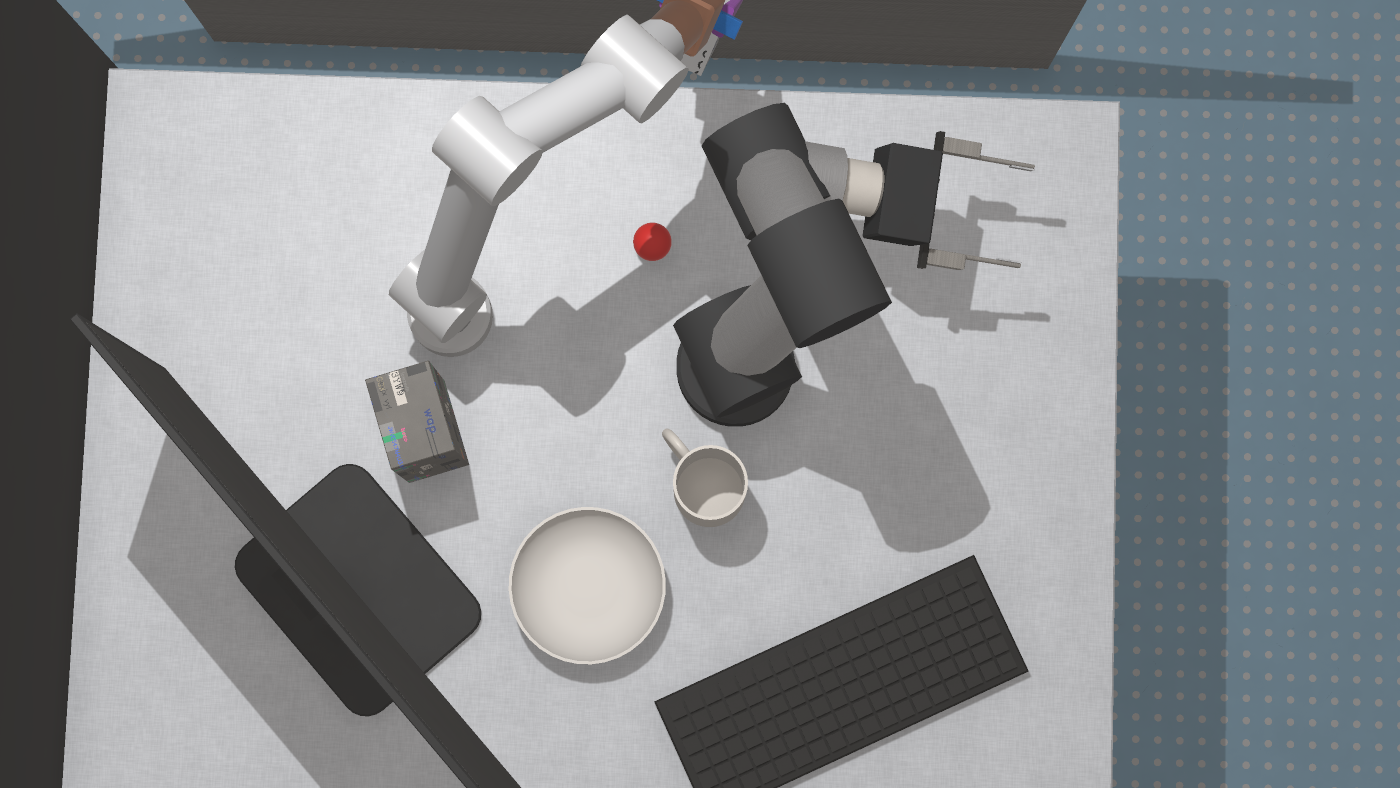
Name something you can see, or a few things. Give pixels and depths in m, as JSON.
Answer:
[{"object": "ball", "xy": [652, 241], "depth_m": 2.462}, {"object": "bowl", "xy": [587, 585], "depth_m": 2.453}]

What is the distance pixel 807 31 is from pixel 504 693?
100.2 cm

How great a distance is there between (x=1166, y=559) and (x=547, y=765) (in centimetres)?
99.5

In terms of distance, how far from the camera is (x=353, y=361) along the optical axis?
8.154ft

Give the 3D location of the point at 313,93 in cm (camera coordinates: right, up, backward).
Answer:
(-40.5, 31.5, -252.0)

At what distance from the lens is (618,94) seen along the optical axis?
209.7 centimetres

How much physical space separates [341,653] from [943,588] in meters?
0.61

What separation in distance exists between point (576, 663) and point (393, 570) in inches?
8.39

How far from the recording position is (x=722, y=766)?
2.42m

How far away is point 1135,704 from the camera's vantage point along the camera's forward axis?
304.5 cm

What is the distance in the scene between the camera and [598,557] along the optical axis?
2.46 m

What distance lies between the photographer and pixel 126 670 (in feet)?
8.02

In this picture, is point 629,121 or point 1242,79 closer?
point 629,121

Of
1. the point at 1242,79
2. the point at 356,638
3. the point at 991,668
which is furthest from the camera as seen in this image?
the point at 1242,79

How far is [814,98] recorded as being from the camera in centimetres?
252.2

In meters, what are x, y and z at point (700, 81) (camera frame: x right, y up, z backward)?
(0.001, 0.408, -3.143)

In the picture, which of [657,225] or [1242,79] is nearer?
[657,225]

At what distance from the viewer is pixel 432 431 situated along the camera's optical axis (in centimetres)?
232.2
